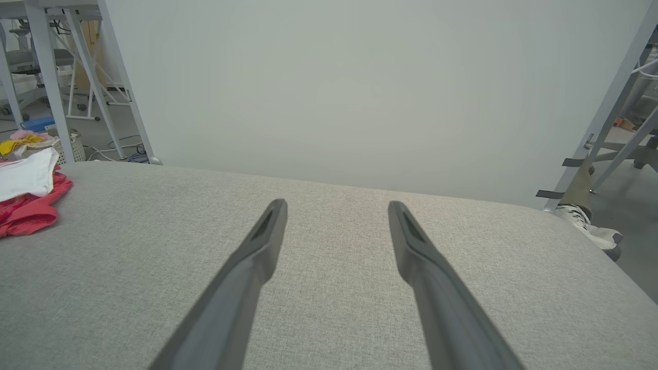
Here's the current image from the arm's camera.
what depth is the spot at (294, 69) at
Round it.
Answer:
Approx. 59 cm
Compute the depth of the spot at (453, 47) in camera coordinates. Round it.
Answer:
Approx. 51 cm
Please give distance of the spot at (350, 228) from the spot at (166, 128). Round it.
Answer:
Approx. 69 cm
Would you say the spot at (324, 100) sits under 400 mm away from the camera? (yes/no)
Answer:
No
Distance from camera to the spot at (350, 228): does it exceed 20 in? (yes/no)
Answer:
No
